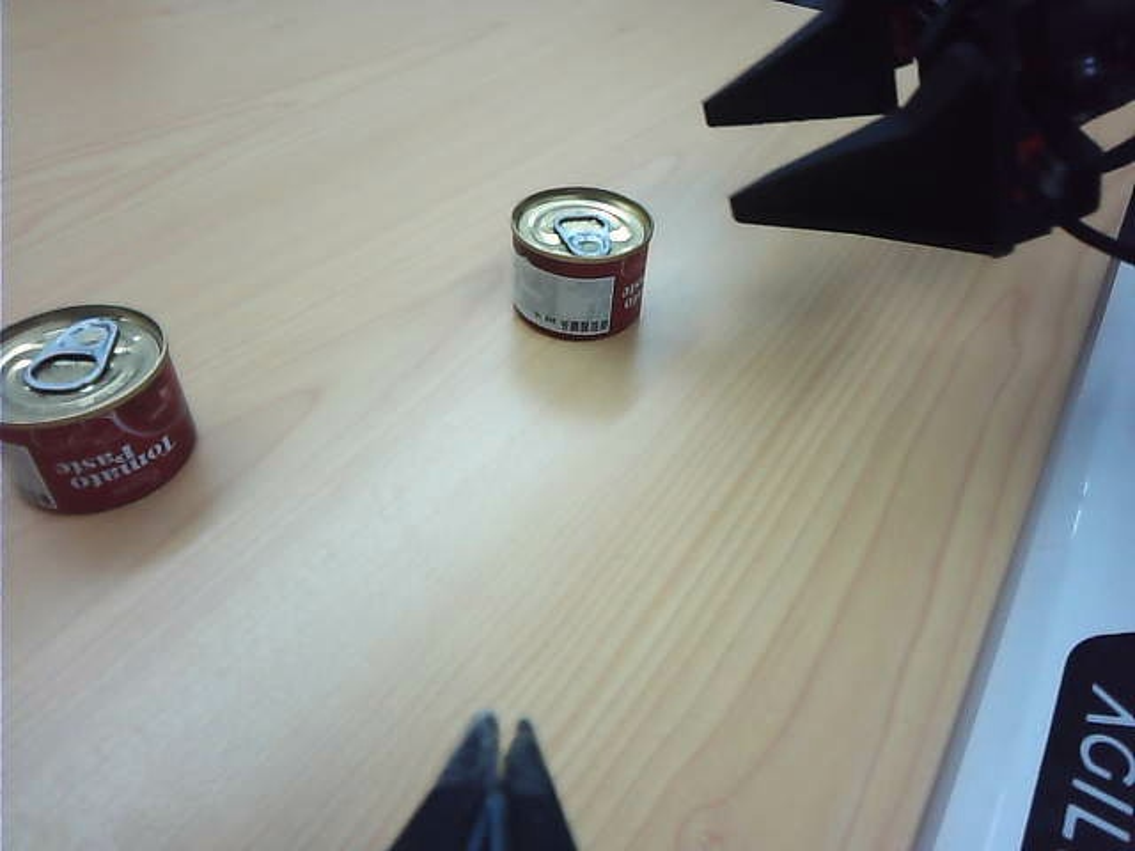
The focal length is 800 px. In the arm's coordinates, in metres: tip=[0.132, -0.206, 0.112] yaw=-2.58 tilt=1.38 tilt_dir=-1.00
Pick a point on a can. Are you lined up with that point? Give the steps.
Can: pixel (96, 424)
Going straight down, the gripper lands: below the picture
Offset right in the picture ≈ -0.127 m
Offset up in the picture ≈ 0.121 m
Picture right, in the arm's axes = (cos(yaw), sin(yaw)) = (cos(-2.58), sin(-2.58)) = (-0.846, -0.533)
Picture up, in the arm's axes = (-sin(yaw), cos(yaw)) = (0.533, -0.846)
Move = offset right × picture right + offset up × picture up = -0.127 × (-0.846, -0.533) + 0.121 × (0.533, -0.846) = (0.172, -0.035) m
Goal = tip + move = (0.132, -0.206) + (0.172, -0.035) = (0.304, -0.241) m
Length of the move = √(0.172² + (-0.035)²) = 0.176 m
Lined up (within 0.02 m)? 0.176 ≥ 0.02, so no
